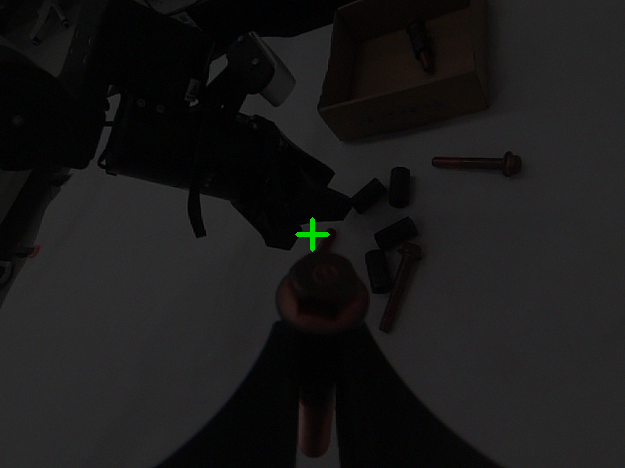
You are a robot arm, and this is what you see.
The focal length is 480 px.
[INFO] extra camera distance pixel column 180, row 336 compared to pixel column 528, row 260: 13.8 centimeters
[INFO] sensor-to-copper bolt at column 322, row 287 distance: 9.5 centimeters
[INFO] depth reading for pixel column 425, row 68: 48.7 centimeters
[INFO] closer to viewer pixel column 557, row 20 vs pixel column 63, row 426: pixel column 557, row 20
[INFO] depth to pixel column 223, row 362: 45.1 centimeters
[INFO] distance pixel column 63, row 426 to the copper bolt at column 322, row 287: 54.4 centimeters
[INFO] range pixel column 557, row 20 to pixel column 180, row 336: 47.7 centimeters
